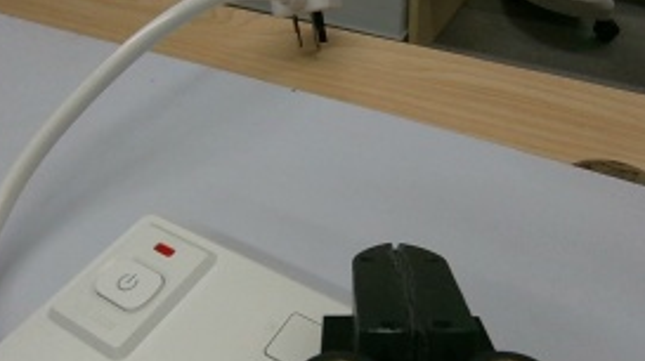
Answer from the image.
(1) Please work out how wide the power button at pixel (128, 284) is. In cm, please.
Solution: about 1.2 cm
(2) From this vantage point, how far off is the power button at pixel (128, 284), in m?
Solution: about 0.137 m
